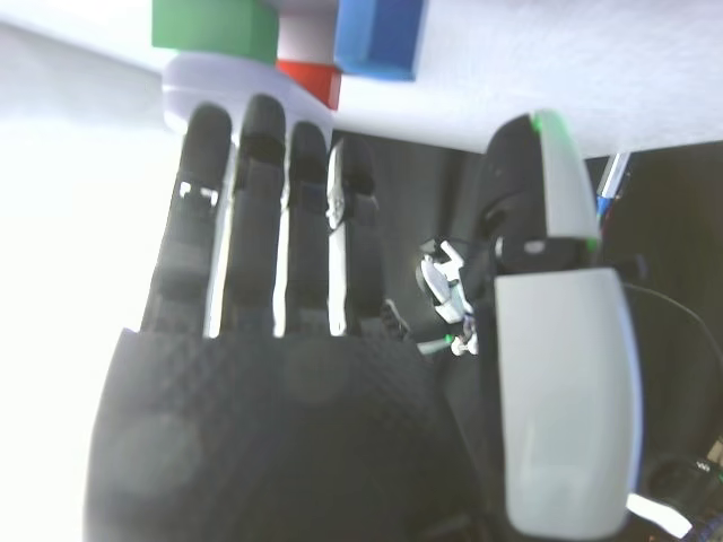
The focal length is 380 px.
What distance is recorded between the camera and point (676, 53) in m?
0.161

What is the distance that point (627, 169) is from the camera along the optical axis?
0.526 metres

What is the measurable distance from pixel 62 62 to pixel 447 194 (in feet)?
2.348

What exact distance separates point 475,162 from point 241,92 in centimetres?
75.8

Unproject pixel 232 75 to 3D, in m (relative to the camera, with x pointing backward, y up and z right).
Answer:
(-0.193, 0.116, -0.073)

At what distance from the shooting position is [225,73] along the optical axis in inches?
7.54

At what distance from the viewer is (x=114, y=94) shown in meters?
0.457

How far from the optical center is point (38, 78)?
37.7cm

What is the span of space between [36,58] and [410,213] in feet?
2.303

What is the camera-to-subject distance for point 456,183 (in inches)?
34.63

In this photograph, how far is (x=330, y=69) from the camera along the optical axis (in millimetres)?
288

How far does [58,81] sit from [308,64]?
1.041ft

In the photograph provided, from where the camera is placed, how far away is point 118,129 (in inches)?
18.89

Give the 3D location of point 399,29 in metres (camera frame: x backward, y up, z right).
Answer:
(-0.121, 0.088, 0.009)

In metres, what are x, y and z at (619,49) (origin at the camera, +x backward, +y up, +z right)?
(-0.168, 0.115, 0.114)

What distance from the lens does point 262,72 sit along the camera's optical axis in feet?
0.656

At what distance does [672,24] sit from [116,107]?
1.857 ft
